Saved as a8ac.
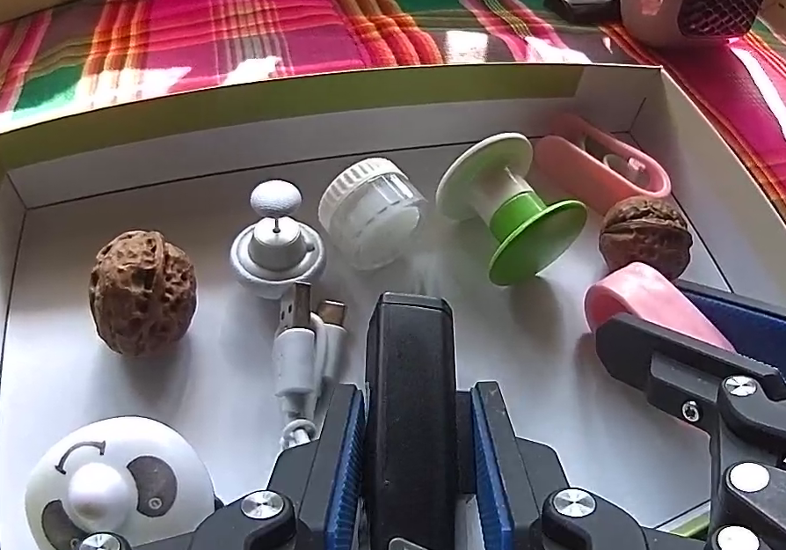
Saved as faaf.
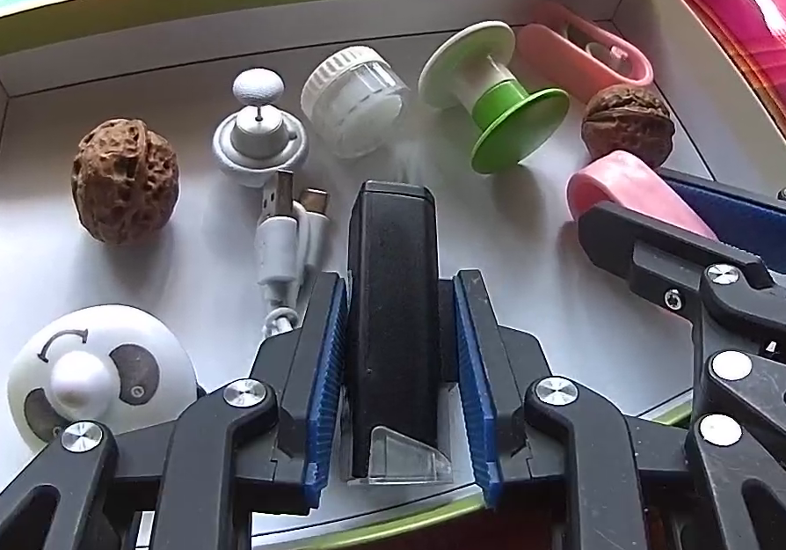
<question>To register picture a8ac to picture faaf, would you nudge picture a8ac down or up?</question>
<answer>up</answer>
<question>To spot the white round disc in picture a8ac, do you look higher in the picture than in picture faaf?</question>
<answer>no</answer>
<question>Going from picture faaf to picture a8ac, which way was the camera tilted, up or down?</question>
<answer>up</answer>
